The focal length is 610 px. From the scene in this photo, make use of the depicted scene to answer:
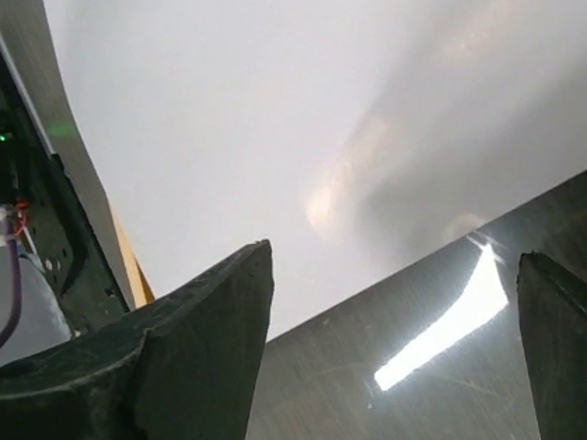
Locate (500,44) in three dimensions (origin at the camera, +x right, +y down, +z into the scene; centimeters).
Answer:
(5.2, -4.4, 14.3)

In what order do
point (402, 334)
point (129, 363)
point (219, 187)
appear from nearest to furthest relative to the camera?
1. point (129, 363)
2. point (402, 334)
3. point (219, 187)

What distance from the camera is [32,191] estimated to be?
1.489 ft

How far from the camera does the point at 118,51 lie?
31.3cm

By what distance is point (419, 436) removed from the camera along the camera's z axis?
0.206 meters

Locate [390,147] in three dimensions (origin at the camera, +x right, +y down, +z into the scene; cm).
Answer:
(3.0, -2.2, 18.2)

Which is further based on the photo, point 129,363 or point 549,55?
point 549,55

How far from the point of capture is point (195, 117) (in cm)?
26.9

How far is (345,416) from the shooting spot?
0.238 metres

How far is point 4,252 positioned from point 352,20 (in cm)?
49.5

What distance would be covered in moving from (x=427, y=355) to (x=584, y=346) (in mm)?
106

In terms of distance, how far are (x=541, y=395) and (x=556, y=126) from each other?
62 millimetres

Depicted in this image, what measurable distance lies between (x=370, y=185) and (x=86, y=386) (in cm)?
13.4

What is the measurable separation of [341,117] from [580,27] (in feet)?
0.284

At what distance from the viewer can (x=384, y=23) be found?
17.2 centimetres

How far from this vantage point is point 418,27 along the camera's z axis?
0.163m

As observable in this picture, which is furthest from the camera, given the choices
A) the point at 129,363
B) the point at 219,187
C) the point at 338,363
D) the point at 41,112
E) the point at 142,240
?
the point at 41,112

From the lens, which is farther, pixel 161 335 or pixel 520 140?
pixel 520 140

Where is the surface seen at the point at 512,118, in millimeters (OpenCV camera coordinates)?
(55, -26, 146)

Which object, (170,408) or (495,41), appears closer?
(170,408)

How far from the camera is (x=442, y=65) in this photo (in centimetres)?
15.9

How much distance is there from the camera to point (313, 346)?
9.58 inches

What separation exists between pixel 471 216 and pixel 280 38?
0.094 m
